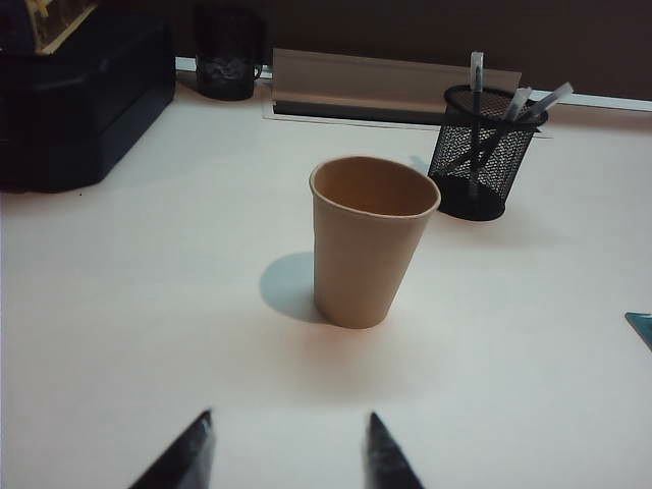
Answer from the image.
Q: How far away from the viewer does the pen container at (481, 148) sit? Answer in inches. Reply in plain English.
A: The distance from the camera to the pen container at (481, 148) is 15.7 in.
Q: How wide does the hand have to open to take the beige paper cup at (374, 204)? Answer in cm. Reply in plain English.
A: To fit around the beige paper cup at (374, 204), the fingers should spread 6.2 cm.
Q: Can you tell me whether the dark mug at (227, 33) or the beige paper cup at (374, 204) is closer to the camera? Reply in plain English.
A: Comparing the dark mug at (227, 33) with the beige paper cup at (374, 204), the nearer to the camera is the beige paper cup.
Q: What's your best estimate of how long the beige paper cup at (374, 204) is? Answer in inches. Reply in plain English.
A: Tip to tip, the beige paper cup at (374, 204) measures about 4.2 in.
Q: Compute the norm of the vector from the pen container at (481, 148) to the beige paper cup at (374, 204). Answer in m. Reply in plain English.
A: The estimated distance from the beige paper cup at (374, 204) to the pen container at (481, 148) is 0.142 m.
